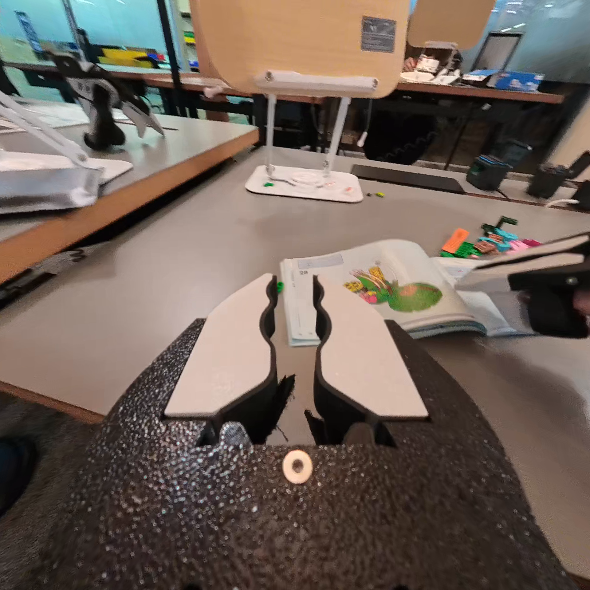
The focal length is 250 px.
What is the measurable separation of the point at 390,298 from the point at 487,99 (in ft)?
5.999

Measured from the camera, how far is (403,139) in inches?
64.56

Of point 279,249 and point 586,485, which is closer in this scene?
point 586,485

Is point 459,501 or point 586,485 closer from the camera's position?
point 459,501

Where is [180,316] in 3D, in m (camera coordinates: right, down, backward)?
(-0.108, 0.020, -0.235)

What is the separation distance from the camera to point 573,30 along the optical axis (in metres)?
2.468

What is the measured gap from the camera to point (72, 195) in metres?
0.264

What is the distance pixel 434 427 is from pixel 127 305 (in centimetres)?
26.6

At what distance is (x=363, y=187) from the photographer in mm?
523

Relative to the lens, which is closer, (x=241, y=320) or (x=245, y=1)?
(x=241, y=320)

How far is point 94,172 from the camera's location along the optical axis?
303mm

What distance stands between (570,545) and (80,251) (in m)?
0.481

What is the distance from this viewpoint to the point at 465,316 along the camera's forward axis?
22.1cm

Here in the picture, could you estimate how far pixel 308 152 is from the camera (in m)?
0.700

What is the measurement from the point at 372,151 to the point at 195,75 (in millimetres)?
1654

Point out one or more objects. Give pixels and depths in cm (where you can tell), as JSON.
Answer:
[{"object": "white stand", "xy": [303, 185], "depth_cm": 49.3}, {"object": "grey table", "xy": [159, 271], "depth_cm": 28.1}, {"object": "small green brick", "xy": [280, 286]}]

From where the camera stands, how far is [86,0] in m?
3.034

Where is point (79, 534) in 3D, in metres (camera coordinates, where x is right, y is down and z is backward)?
(-0.038, 0.042, -0.044)
